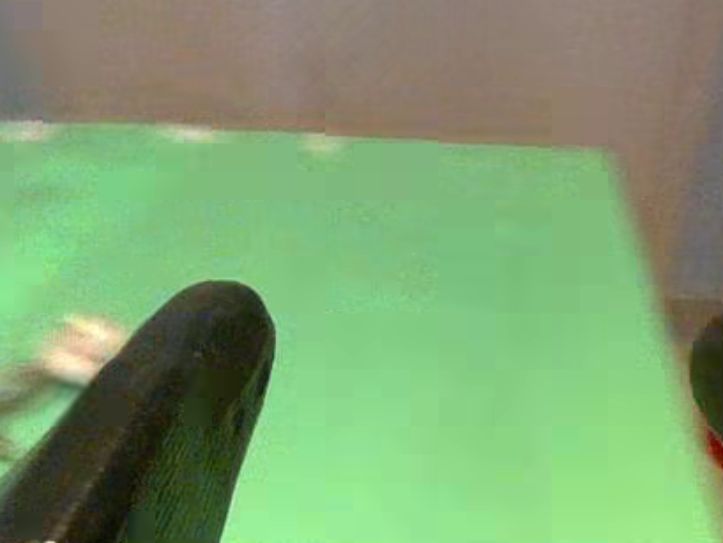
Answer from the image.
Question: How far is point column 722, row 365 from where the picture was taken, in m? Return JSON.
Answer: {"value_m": 0.09}

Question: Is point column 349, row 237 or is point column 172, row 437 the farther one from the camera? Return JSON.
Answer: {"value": "point column 349, row 237"}

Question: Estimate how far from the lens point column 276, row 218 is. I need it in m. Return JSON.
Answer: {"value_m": 0.52}

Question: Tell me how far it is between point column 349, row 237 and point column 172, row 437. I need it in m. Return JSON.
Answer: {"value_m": 0.43}

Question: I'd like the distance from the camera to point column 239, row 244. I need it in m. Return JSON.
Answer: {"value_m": 0.49}

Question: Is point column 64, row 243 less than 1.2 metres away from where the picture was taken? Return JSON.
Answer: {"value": true}

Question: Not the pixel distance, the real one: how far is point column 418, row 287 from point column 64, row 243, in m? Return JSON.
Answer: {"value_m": 0.24}

